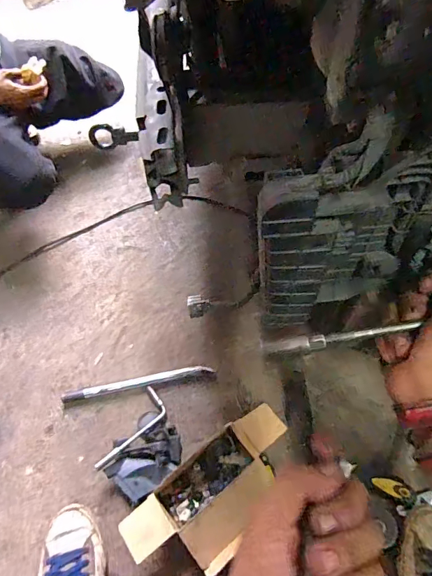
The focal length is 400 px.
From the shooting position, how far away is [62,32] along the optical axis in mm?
1712

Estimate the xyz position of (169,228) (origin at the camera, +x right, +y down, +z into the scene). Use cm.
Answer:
(-12.7, -16.5, 108.8)

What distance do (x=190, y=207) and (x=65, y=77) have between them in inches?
19.79

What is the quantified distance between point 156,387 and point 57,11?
193.9cm

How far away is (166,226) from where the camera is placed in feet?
3.587

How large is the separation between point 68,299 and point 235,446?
0.513m

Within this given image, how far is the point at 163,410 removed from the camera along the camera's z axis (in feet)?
2.681

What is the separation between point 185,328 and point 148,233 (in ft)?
1.033

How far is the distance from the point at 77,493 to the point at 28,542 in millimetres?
102

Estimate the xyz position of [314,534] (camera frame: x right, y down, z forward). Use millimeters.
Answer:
(59, 146, 250)

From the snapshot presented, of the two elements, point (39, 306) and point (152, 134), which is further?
point (39, 306)

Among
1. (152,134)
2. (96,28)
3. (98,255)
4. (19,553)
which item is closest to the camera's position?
(152,134)

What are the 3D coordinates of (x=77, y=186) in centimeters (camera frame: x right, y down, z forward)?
(-41.6, -30.6, 118.6)

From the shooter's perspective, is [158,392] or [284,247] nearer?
[284,247]

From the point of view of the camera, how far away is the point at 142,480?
2.489 ft

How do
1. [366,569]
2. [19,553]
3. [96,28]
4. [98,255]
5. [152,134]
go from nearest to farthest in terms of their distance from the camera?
1. [366,569]
2. [152,134]
3. [19,553]
4. [98,255]
5. [96,28]

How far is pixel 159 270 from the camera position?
1002mm

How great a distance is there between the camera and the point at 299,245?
28.7cm

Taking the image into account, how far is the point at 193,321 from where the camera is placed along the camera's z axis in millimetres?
918

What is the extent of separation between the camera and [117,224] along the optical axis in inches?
43.30

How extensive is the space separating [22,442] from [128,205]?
2.140ft

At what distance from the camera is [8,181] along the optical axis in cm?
93.7

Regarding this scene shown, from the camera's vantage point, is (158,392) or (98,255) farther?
(98,255)
